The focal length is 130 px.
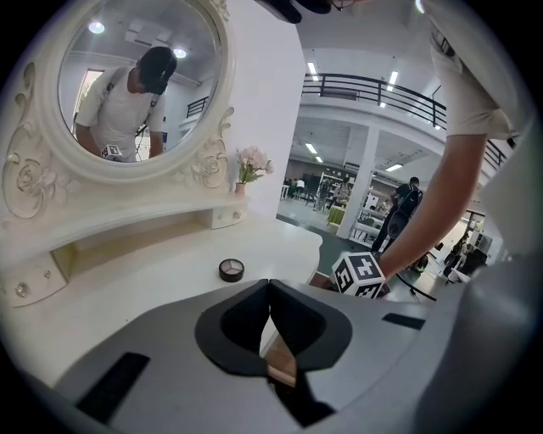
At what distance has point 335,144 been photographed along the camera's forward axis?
3239mm

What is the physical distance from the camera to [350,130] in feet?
7.562

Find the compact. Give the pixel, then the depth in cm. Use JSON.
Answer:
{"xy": [232, 269], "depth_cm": 22.6}

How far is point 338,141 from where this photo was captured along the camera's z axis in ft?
10.067

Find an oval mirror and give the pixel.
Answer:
(127, 84)

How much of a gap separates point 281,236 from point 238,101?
21.29 inches

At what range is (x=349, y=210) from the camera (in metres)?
2.379

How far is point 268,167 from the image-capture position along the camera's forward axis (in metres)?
0.510

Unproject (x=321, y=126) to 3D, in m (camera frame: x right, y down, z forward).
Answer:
(1.287, -2.263, 2.635)

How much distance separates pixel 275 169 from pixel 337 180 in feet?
11.866

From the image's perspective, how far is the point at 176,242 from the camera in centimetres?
28.1

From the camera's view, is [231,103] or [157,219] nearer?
[157,219]

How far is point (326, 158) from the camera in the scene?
3692 mm

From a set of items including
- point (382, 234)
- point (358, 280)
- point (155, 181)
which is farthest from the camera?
point (382, 234)

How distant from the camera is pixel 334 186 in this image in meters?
3.713

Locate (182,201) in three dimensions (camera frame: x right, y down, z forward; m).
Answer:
(-0.231, -0.045, 0.304)

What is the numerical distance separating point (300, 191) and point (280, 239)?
3989mm

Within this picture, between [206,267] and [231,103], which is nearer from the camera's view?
[206,267]

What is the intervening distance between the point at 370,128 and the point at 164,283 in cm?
323.6
